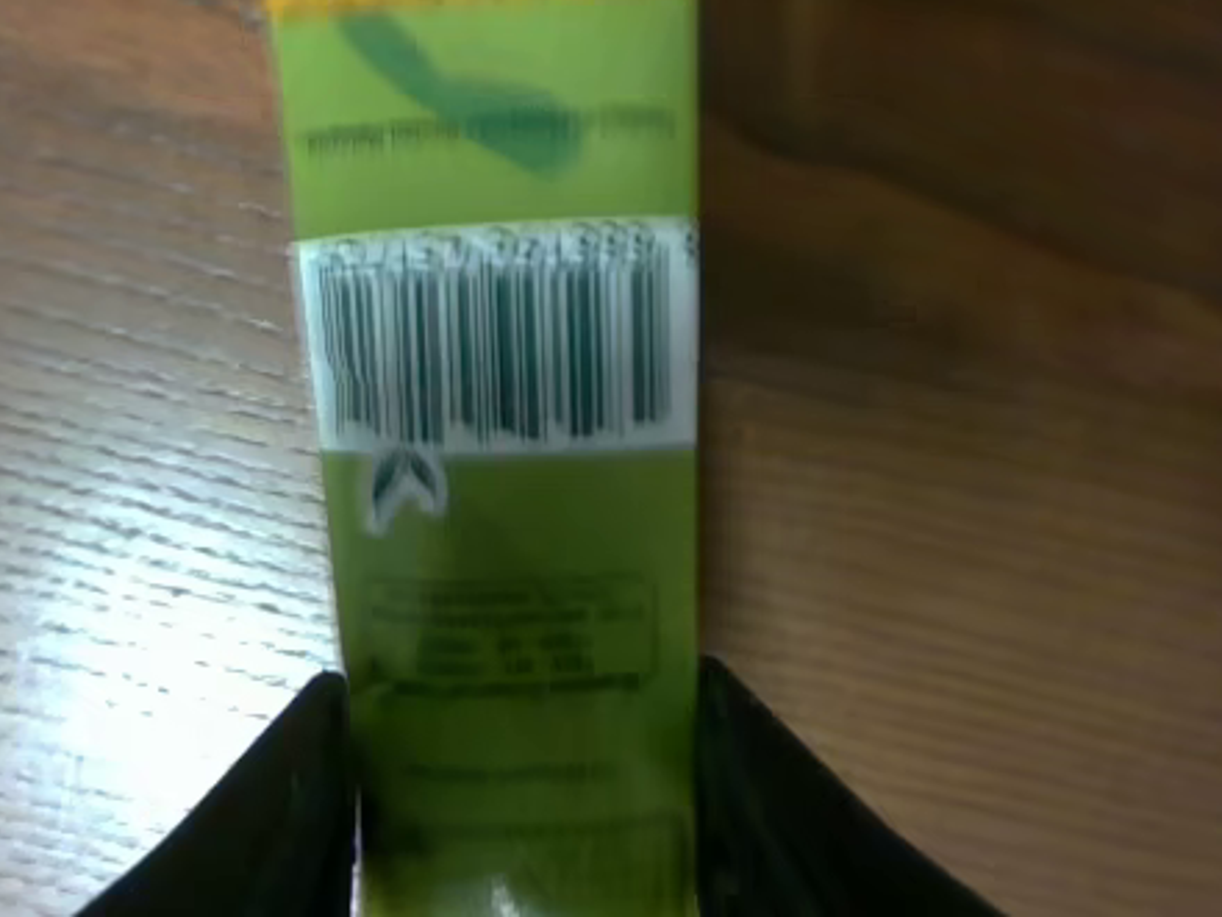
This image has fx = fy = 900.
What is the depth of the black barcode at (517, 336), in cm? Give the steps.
Real size: about 3.6 cm
Edges: (309, 345), (695, 330)
Size in pixels = sqrt((695 - 309)^2 + (345 - 330)^2) = 386 px
Depth = focal length * real size / size in pixels = 900 * 3.6 / 386 = 8.4 cm
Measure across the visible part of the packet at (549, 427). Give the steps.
Real size: about 3.6 cm
Edges: (318, 432), (695, 424)
Size in pixels = sqrt((695 - 318)^2 + (432 - 424)^2) = 377 px
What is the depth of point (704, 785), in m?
0.083
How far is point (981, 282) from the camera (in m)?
0.141
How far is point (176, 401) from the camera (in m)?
0.139
